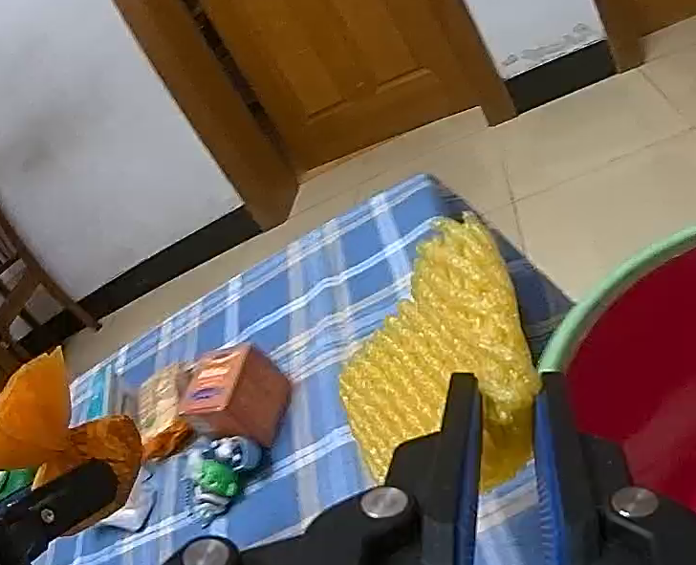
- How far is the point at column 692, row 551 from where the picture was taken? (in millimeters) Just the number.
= 60
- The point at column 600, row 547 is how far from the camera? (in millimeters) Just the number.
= 69
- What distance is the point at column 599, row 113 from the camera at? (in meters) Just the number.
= 1.509
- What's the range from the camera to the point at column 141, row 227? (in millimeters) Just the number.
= 2228
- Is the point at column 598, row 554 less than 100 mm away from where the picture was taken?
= yes
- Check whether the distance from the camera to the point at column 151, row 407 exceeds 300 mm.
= yes
